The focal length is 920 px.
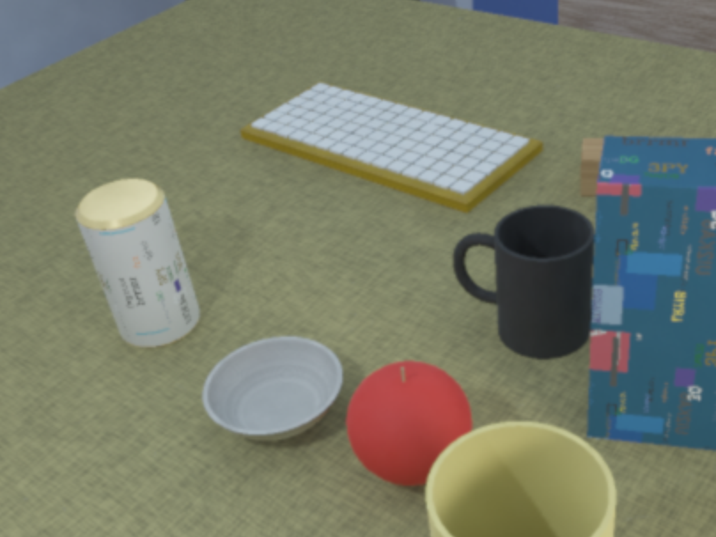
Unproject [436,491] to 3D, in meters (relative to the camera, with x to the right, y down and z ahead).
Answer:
(0.040, 0.113, 0.457)

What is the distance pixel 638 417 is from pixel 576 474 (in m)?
0.13

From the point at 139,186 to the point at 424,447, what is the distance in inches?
12.20

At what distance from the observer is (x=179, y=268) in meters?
0.72

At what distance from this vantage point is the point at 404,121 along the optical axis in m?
0.97

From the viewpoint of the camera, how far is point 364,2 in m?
1.31

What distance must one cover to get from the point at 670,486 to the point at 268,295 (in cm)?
36.6

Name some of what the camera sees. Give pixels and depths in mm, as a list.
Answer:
- bowl (273, 389): 678 mm
- can (139, 261): 690 mm
- mug (537, 287): 633 mm

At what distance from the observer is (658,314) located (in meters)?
0.53

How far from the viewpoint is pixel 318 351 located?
0.67 meters

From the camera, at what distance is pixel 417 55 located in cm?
113.9

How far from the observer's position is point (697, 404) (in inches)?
22.09

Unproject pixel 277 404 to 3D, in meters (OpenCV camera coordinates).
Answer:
(-0.058, 0.099, 0.664)

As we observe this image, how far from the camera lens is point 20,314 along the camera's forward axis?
0.80 metres
